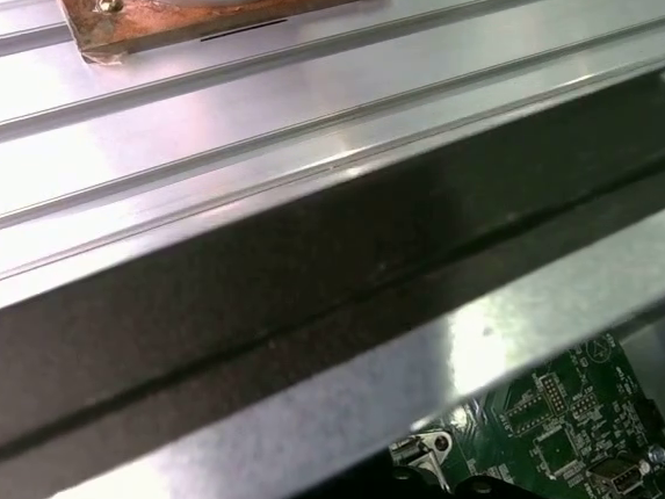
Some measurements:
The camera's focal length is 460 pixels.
From the lens, pixel [398, 124] is about 226 mm away.
A string stretched from pixel [136, 197] to pixel [553, 267] would measure 192 mm.
Pixel [31, 458] has a depth from the camera of 26 mm.
distance from pixel [398, 124] to pixel [72, 238] is roughly 155 mm
